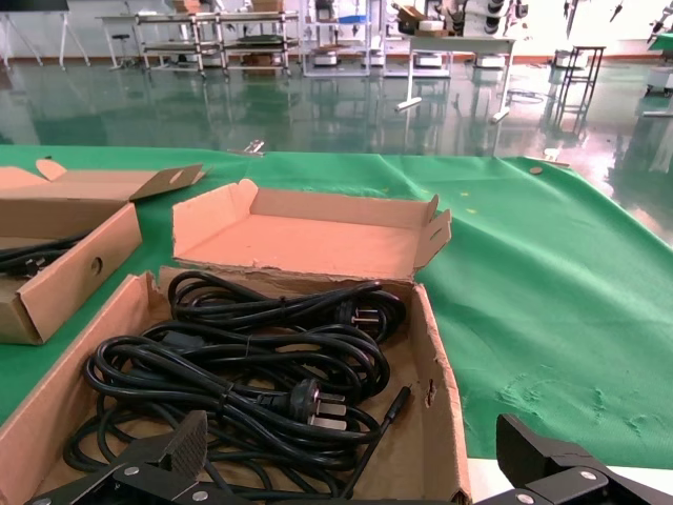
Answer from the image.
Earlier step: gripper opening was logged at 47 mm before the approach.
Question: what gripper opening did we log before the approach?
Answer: The logged gripper opening was 47 mm.

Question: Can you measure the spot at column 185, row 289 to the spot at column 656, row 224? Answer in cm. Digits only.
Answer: 207.0

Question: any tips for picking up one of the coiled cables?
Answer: Grip the bundled coil, lift slowly, watch for tangles.

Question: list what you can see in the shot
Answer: Open cardboard boxes, black power cables with plugs, a green cloth, dark gripper fingers, and tables and shelving in the background.

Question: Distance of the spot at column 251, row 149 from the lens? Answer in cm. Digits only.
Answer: 75.0

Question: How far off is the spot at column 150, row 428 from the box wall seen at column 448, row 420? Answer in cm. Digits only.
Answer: 19.8

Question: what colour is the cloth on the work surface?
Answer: The cloth is green.

